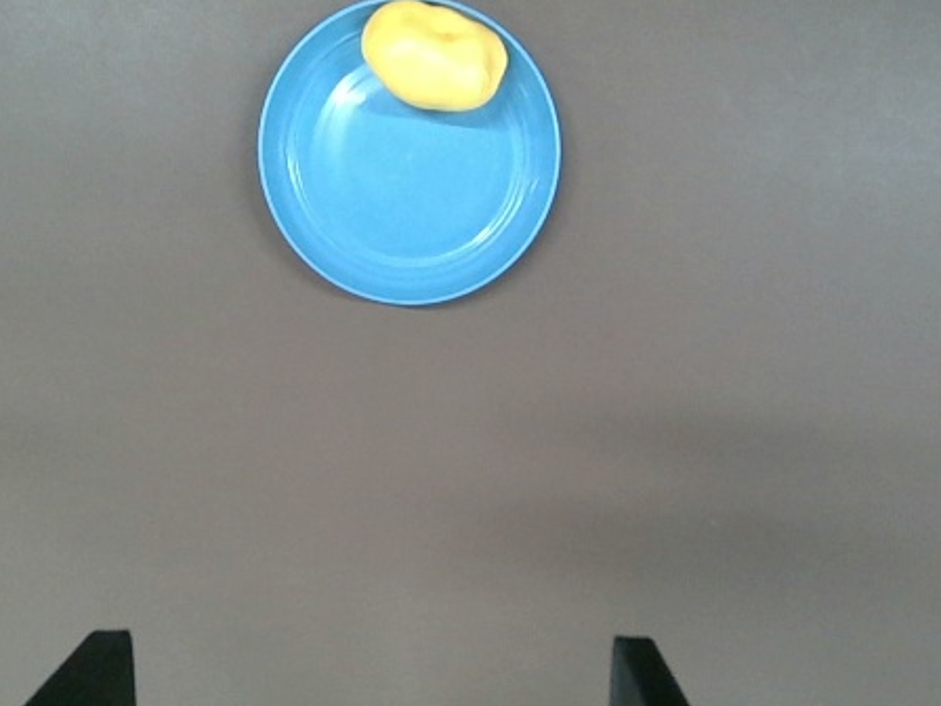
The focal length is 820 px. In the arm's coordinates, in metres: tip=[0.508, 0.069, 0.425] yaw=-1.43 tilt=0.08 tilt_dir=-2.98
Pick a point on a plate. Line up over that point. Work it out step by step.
Plate: pixel (412, 204)
Going straight down, the gripper lands at: (411, 321)
Error right in the image ~ 0.003 m
Error up in the image ~ 0.082 m
Image right, in the arm's axes = (cos(yaw), sin(yaw)) = (cos(-1.43), sin(-1.43)) = (0.140, -0.990)
Image up, in the arm's axes = (-sin(yaw), cos(yaw)) = (0.990, 0.140)
Move = error right * image right + error up * image up = 0.003 * (0.140, -0.990) + 0.082 * (0.990, 0.140) = (0.082, 0.009) m
Goal = tip + move = (0.508, 0.069) + (0.082, 0.009) = (0.590, 0.078) m
Distance to move = sqrt(0.082**2 + 0.009**2) = 0.082 m
Lined up already (within 0.02 m)? 0.082 >= 0.02, so no
